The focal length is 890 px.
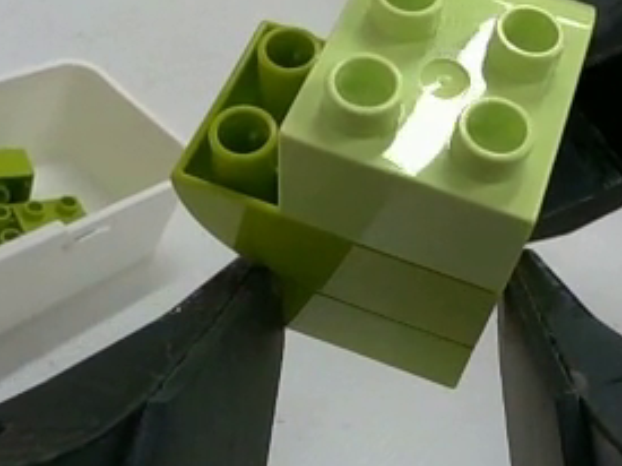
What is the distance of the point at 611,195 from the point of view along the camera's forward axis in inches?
8.52

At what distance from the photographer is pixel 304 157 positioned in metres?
0.107

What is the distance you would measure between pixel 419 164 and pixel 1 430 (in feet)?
0.168

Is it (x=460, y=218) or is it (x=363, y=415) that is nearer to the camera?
(x=460, y=218)

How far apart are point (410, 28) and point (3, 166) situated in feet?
1.171

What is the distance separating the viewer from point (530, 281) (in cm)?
12.4

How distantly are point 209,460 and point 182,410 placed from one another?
15mm

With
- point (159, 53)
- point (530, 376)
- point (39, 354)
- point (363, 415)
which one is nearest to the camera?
point (530, 376)

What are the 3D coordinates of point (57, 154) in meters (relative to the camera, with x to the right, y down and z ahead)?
(-0.131, -0.042, 0.487)

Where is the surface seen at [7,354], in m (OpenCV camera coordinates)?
(-0.127, 0.050, 0.401)

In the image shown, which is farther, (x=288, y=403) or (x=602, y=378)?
(x=288, y=403)

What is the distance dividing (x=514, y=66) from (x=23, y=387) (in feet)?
1.084

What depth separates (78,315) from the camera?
0.426 m

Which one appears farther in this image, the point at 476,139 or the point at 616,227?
the point at 616,227

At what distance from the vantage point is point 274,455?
40.4 centimetres

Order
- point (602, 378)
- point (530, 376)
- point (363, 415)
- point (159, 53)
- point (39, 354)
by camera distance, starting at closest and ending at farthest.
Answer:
point (602, 378) < point (530, 376) < point (39, 354) < point (363, 415) < point (159, 53)

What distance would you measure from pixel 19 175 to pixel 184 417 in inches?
14.02

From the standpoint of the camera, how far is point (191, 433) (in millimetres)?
100

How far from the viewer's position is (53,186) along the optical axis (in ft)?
1.568

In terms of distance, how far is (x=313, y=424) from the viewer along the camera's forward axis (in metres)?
0.423

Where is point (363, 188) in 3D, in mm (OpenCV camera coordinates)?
(7, -5, 108)

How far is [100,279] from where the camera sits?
0.439m
